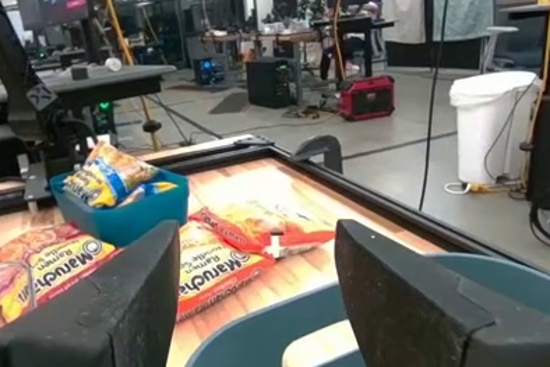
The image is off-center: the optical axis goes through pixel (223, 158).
Taking the point where the gripper's fingers meet when closed as the origin, give the x, y, z location of the packet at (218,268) in millimeters along the camera axes, x right, y up, z forward.
(-13, -85, 316)

